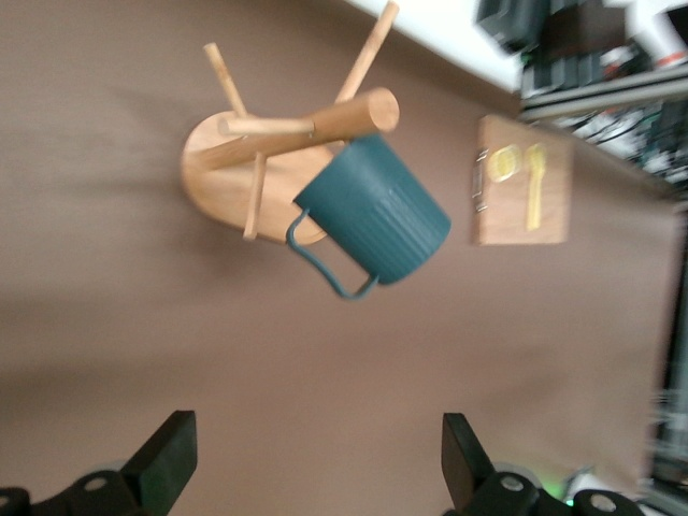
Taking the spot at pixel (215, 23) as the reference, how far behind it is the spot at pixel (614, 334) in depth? 0.778 m
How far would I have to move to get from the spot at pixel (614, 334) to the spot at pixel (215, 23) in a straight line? 1.324 m
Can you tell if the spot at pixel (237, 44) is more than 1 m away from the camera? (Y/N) N
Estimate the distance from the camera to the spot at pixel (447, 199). 0.731 m
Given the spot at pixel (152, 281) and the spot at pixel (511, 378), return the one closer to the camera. The spot at pixel (152, 281)
